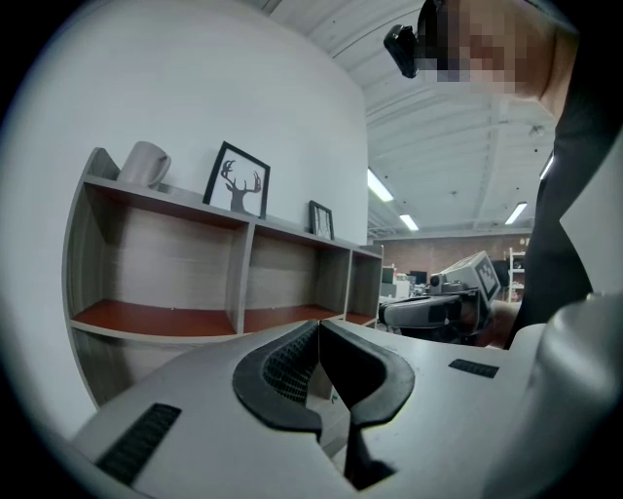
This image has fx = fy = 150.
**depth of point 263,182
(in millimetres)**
373 millimetres

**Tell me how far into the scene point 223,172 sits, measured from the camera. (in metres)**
0.284 metres

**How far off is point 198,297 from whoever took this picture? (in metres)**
0.280 metres

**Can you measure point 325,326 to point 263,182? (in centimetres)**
39.3 centimetres

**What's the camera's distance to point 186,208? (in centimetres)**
18.4 centimetres

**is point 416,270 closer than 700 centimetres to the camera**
yes

